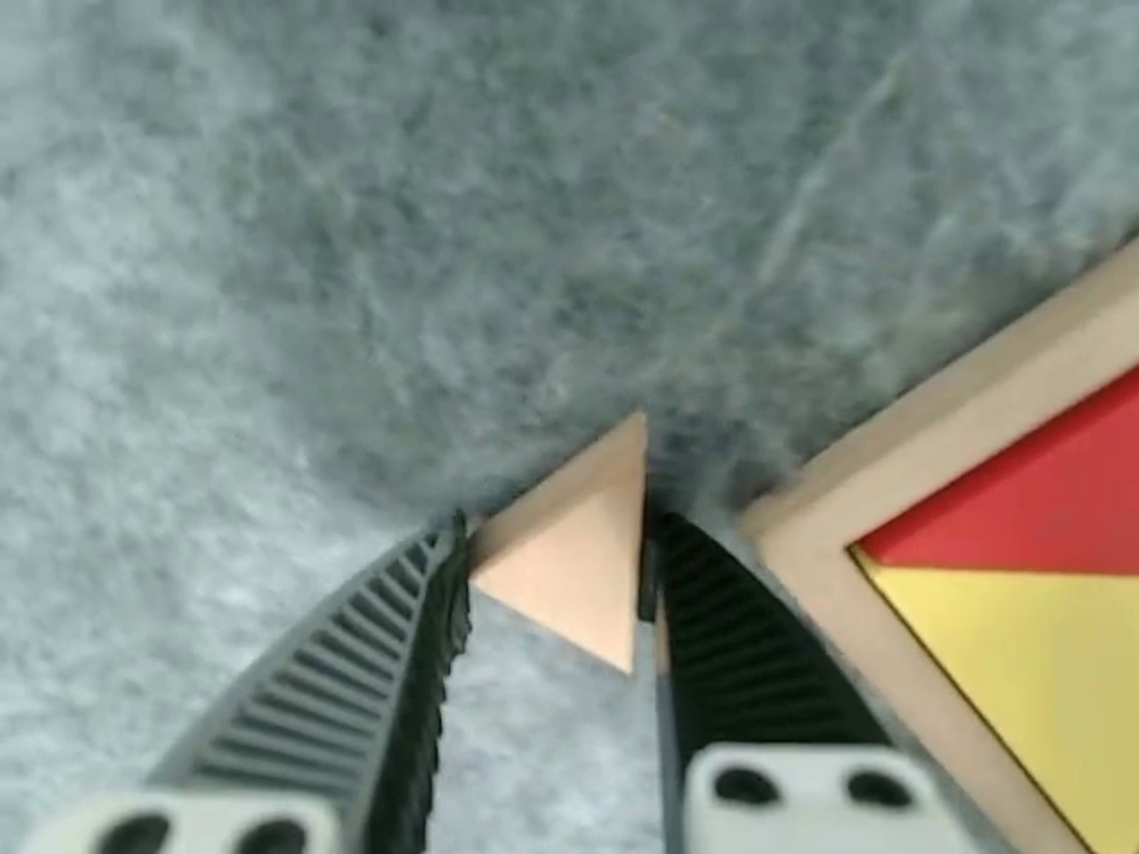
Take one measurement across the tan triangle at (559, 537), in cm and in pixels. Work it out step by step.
Physical size ≈ 2.6 cm
Opposite edges: (477, 532), (642, 543)
Size in the image = sqrt((642 - 477)^2 + (543 - 532)^2) = 165 px
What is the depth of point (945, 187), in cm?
10.1
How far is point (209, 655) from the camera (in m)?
0.13
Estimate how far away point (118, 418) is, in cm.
11.4
